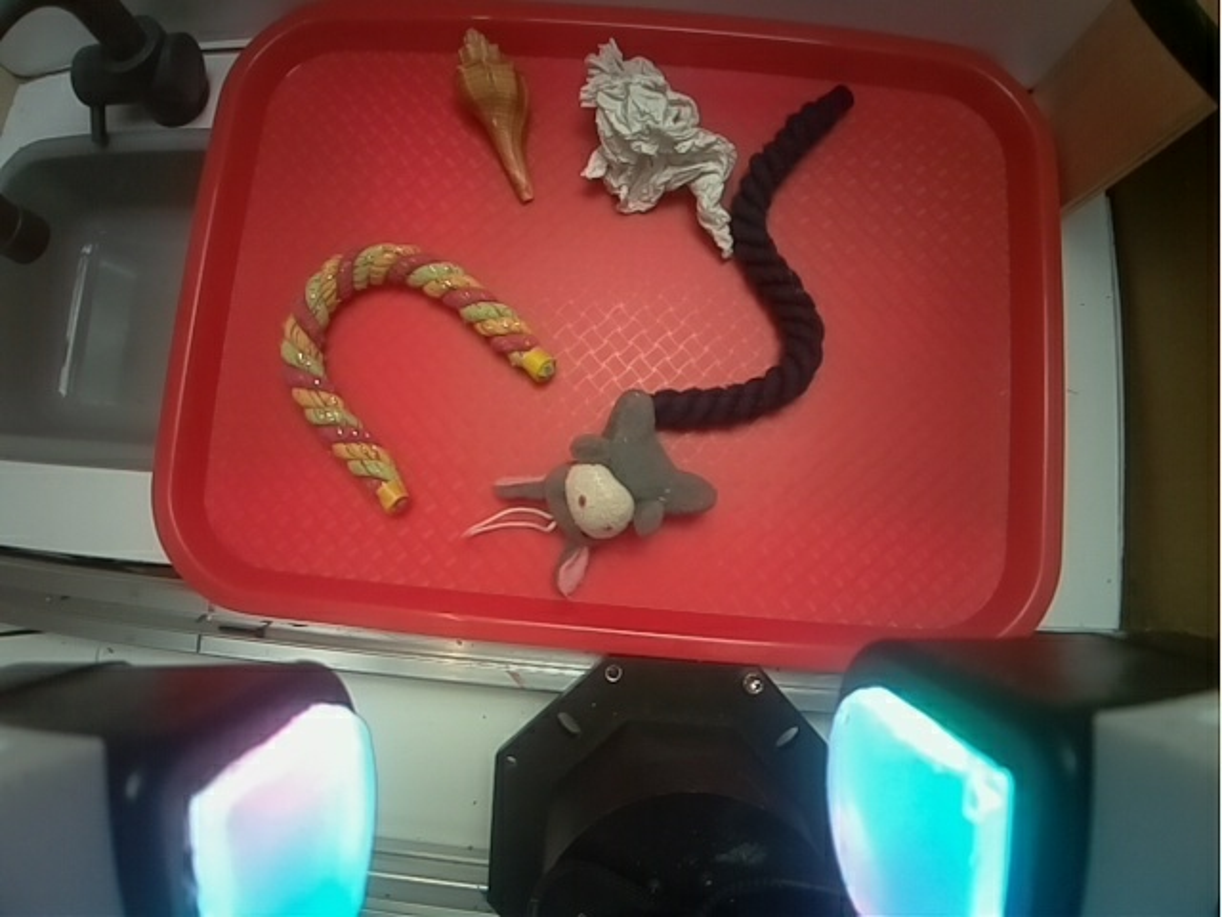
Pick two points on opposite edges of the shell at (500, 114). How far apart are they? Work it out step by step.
Actual size ~ 2.1 cm
Opposite edges: (482, 125), (525, 101)
Apparent size = sqrt((525 - 482)**2 + (125 - 101)**2) = 49 px
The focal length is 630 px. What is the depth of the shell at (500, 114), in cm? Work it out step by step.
Distance from the camera = focal length * actual size / apparent size = 630 * 2.1 / 49 = 27.0 cm
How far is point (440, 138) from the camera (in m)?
0.274
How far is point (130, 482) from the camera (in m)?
0.272
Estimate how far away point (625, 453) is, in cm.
23.5
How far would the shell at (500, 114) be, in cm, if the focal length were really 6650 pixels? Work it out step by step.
Distance from the camera = focal length * actual size / apparent size = 6650 * 2.1 / 49 = 285.0 cm
